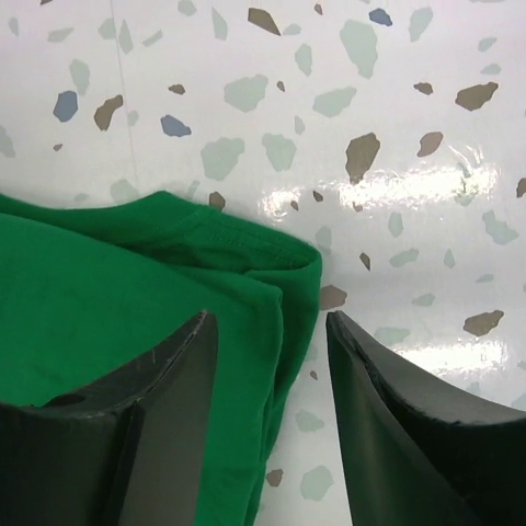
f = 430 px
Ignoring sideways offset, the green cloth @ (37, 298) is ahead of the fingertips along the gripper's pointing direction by 3.3 centimetres.
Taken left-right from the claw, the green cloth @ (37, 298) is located 10.7 centimetres to the left.
